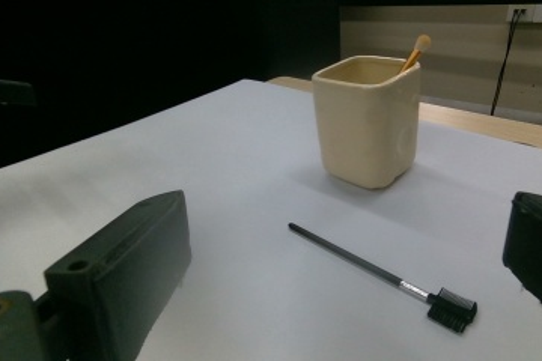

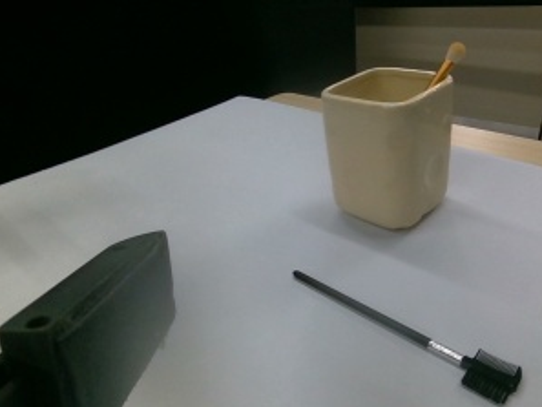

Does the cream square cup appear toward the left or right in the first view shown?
right
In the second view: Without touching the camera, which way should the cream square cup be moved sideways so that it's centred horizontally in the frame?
left
